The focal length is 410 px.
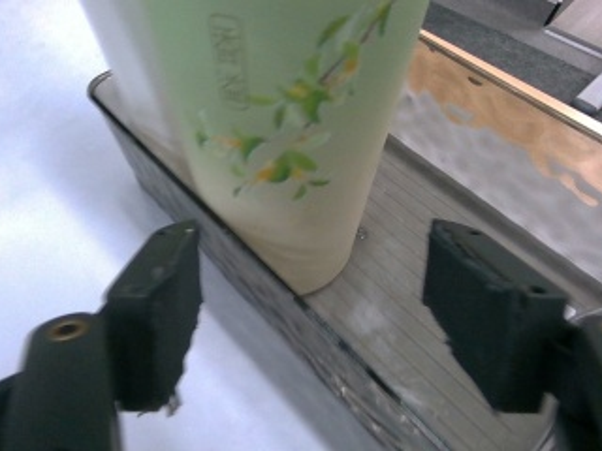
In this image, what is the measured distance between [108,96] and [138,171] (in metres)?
0.049

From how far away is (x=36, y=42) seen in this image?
0.328m

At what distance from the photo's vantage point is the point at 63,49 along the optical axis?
324 millimetres

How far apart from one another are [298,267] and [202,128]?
0.084 meters

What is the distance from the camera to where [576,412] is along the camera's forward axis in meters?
0.065

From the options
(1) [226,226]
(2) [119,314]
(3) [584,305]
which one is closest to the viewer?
(2) [119,314]

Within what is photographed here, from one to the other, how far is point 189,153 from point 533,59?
1.477 meters

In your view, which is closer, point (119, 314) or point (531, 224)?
point (119, 314)

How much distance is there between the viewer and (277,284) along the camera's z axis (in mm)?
146

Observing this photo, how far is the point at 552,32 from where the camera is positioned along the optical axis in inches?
54.05

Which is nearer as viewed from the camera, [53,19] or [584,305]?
[584,305]

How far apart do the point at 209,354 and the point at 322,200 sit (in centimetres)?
11.4

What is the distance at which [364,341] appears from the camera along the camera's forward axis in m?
0.212

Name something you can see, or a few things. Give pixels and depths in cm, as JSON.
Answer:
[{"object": "green bottle", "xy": [294, 121], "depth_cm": 10.5}]

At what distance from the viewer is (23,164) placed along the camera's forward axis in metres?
0.264

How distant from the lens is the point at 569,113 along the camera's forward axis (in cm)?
19.2

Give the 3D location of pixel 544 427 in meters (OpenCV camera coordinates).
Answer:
(0.112, 0.093, 0.194)

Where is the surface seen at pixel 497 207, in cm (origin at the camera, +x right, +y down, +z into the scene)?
(11.8, -1.1, 25.4)
